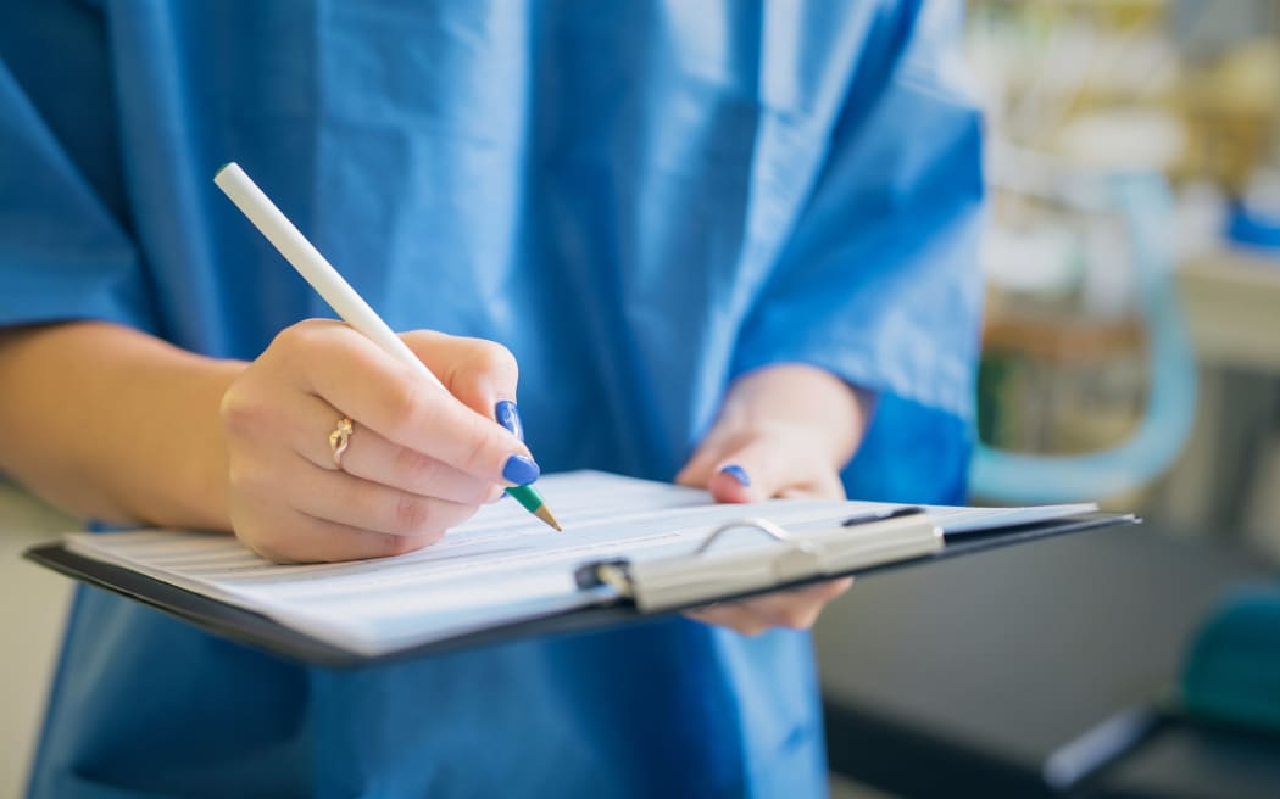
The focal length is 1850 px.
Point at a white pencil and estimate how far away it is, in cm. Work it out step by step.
Pixel: (337, 291)
Opposite edges: (222, 169), (557, 526)
Size in the image = √((557 − 222)² + (526 − 169)²) = 490 px
Real size ≈ 16.4 cm
Depth = focal length × real size ÷ size in the image = 1850 × 16.4 ÷ 490 = 61.9 cm
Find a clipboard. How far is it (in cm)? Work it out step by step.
Pixel: (623, 577)
Opposite edges: (24, 556), (1130, 517)
Size in the image = √((1130 − 24)² + (556 − 517)²) = 1107 px
Real size ≈ 34.2 cm
Depth = focal length × real size ÷ size in the image = 1850 × 34.2 ÷ 1107 = 57.2 cm
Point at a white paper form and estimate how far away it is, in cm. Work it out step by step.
Pixel: (460, 564)
Opposite edges: (76, 548), (1067, 510)
Size in the image = √((1067 − 76)² + (548 − 510)²) = 992 px
Real size ≈ 33.6 cm
Depth = focal length × real size ÷ size in the image = 1850 × 33.6 ÷ 992 = 62.7 cm
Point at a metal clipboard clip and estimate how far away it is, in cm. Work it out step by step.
Pixel: (767, 559)
Opposite edges: (583, 587), (941, 531)
Size in the image = √((941 − 583)² + (587 − 531)²) = 362 px
Real size ≈ 11.2 cm
Depth = focal length × real size ÷ size in the image = 1850 × 11.2 ÷ 362 = 57.2 cm
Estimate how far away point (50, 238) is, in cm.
76.8
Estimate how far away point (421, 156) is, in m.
0.798
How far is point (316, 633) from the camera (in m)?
0.539
